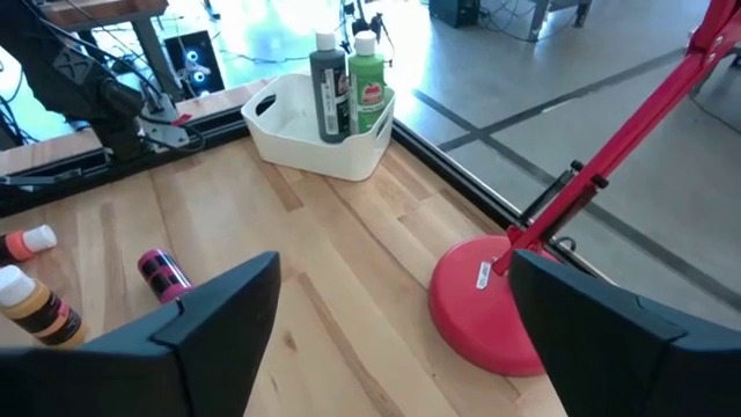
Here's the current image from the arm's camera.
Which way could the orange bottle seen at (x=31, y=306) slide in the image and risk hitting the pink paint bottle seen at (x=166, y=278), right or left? right
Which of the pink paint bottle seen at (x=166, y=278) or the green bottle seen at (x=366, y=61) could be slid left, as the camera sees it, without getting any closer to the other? the pink paint bottle
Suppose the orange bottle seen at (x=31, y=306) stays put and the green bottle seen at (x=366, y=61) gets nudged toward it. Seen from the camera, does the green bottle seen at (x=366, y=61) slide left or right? left
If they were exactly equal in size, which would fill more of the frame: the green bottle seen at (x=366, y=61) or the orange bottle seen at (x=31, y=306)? the orange bottle
